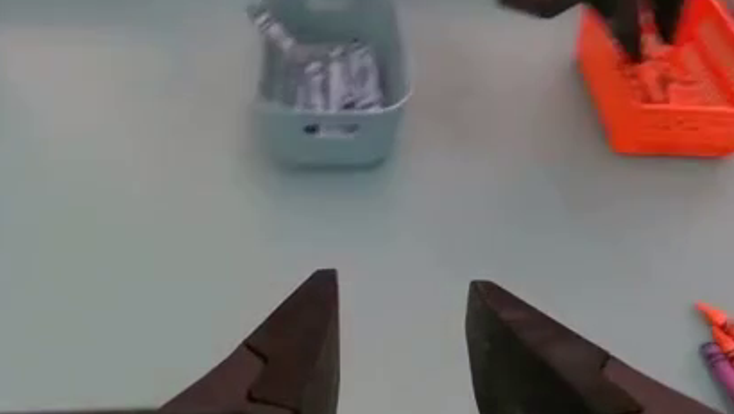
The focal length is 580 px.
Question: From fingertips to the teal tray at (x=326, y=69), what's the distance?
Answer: around 34.7 cm

